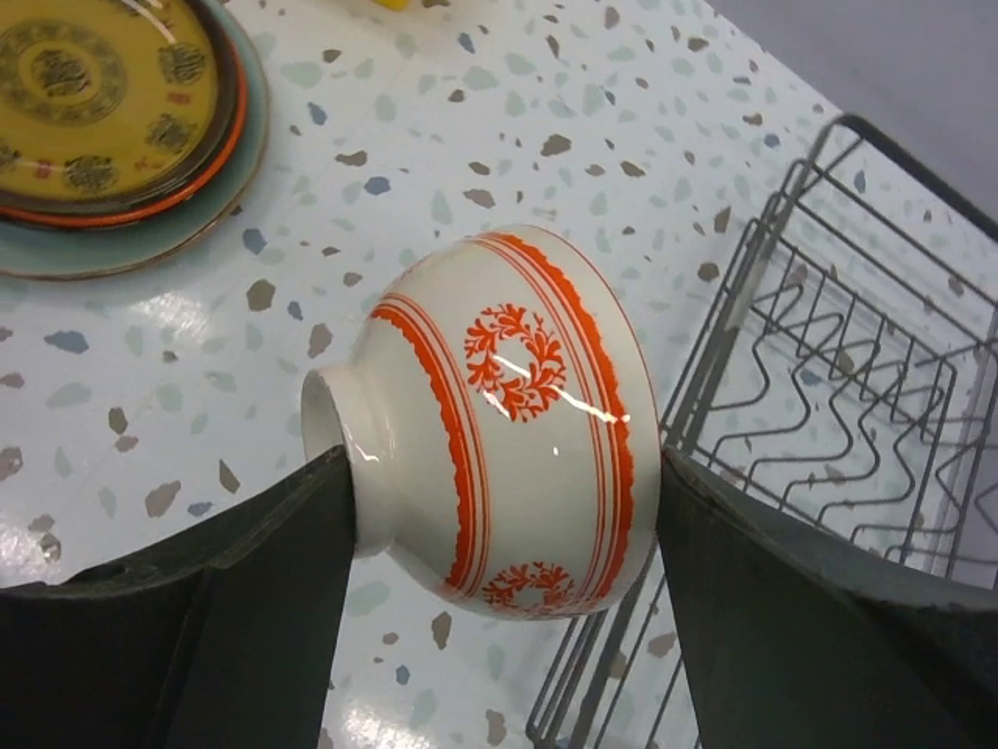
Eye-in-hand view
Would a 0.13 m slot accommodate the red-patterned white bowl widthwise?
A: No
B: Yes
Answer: B
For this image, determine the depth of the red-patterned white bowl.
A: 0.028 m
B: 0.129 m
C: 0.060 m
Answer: B
